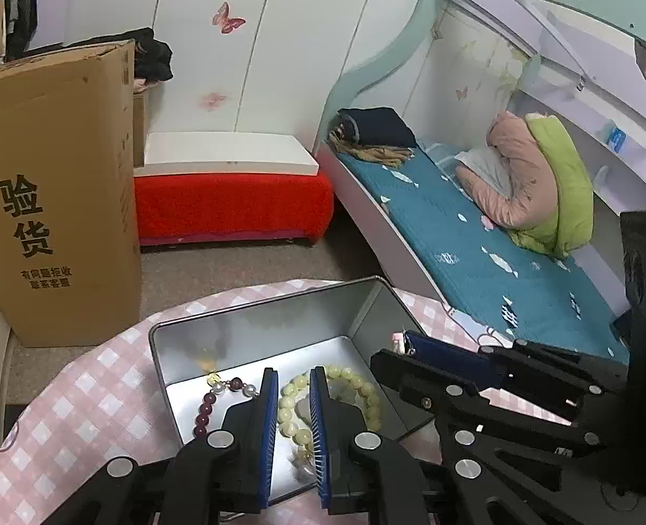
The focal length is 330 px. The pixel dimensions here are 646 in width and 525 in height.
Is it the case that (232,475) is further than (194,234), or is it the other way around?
(194,234)

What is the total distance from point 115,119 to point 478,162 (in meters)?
1.44

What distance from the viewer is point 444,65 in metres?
1.39

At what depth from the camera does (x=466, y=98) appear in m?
1.56

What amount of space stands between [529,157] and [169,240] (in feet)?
5.01

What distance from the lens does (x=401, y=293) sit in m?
0.31

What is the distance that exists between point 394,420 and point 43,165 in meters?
0.72

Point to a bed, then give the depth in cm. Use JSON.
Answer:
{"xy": [479, 253], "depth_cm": 105.0}

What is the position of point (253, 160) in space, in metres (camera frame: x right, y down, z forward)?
(-0.247, -0.376, 1.140)

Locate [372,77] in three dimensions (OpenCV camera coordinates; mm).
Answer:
(240, -852, 1328)

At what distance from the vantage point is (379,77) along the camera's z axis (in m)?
1.33

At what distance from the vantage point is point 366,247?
160.8cm

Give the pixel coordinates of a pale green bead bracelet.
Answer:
[347,391]

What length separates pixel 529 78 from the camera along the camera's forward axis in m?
1.50

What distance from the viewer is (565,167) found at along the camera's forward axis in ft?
3.68

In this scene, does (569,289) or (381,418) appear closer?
(381,418)

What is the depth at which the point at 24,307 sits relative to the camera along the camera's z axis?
0.63m

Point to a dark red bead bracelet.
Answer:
(203, 414)

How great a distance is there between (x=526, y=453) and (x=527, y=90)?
7.264 ft

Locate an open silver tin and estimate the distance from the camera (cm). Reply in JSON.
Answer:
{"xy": [209, 324], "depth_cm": 15.8}

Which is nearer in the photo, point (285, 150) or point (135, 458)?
point (135, 458)
